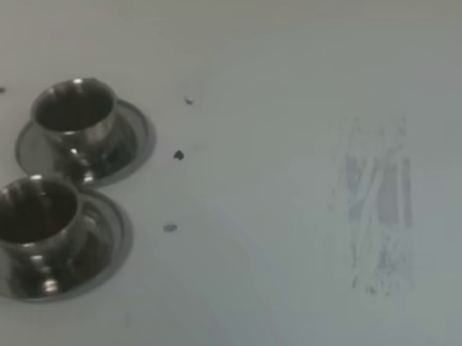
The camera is 36cm above the table.
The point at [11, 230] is 3cm above the table.
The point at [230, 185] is 0cm above the table.
